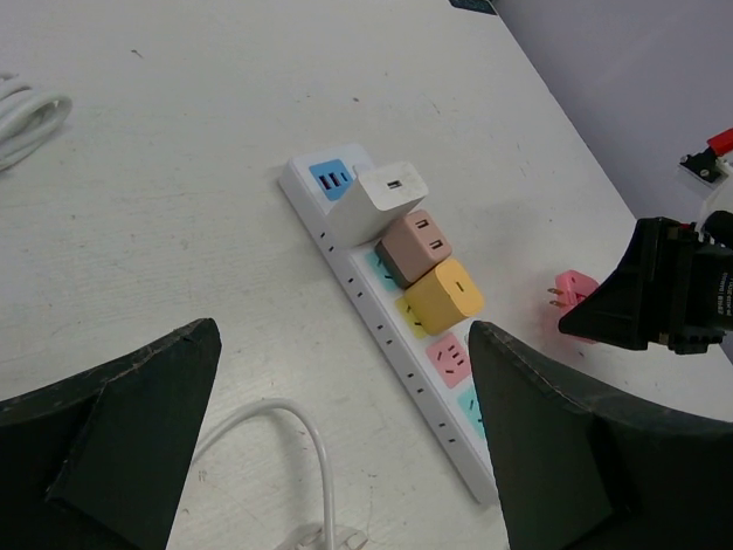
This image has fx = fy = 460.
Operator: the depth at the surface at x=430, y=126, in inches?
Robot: 20.3in
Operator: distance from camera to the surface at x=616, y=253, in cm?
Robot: 58.5cm
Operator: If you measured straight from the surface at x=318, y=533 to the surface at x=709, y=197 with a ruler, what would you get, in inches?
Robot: 14.1in
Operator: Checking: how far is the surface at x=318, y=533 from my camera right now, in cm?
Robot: 27.2cm
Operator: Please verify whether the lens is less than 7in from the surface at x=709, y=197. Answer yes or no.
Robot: no
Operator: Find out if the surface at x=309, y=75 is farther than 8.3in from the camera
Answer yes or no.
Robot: yes
